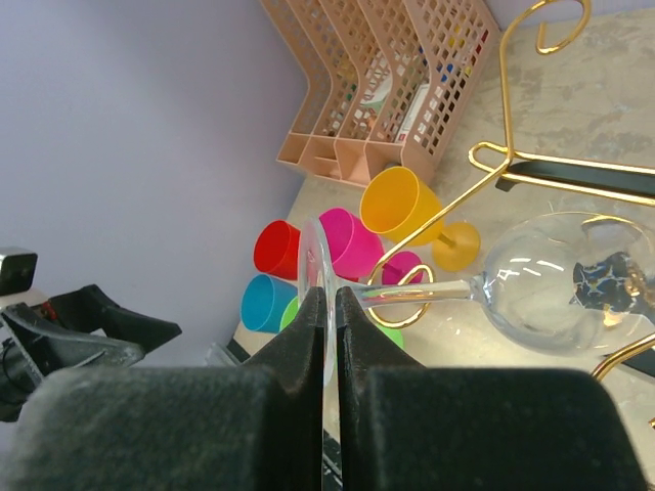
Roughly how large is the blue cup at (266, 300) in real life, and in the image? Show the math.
Actual size ≈ 8.6 cm
Opposite edges: (252, 330), (277, 279)
Size in pixels = sqrt((277 - 252)^2 + (330 - 279)^2) = 57 px
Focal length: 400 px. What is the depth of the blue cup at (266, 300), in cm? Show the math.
Depth = focal length * actual size / size in pixels = 400 * 8.6 / 57 = 60.4 cm
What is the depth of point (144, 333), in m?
0.436
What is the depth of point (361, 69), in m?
0.700
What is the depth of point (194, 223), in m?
0.812
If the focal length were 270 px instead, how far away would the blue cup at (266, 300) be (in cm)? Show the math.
Depth = focal length * actual size / size in pixels = 270 * 8.6 / 57 = 40.7 cm
